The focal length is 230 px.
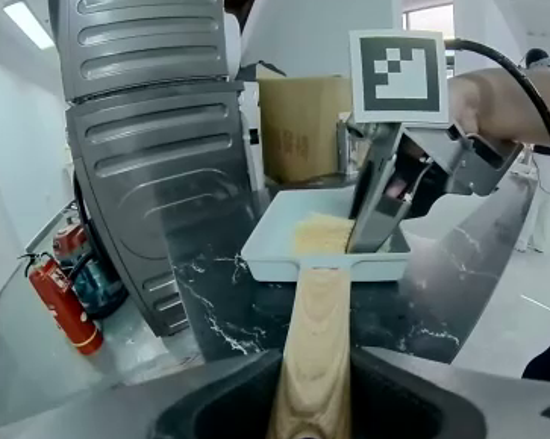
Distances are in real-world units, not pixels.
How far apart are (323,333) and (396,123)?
0.474ft

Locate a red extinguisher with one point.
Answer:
(67,300)

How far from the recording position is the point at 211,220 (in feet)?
1.35

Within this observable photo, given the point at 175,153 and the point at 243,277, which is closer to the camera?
the point at 243,277

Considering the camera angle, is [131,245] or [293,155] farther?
[293,155]

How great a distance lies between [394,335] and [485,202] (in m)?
0.41

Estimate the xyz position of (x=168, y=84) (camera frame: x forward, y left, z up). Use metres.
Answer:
(0.593, 0.309, 0.386)

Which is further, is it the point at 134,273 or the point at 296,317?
the point at 134,273

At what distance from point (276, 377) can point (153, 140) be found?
70.7 centimetres

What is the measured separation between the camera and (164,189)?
0.69 m

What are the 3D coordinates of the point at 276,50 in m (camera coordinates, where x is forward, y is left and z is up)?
(1.720, 0.026, 1.424)

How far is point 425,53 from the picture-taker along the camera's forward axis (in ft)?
0.37

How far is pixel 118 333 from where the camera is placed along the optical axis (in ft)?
2.98

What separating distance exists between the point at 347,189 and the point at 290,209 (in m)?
0.10

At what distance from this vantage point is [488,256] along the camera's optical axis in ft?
0.66

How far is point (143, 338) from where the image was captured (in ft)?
2.89

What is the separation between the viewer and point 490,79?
124mm

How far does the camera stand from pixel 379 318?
0.16 meters
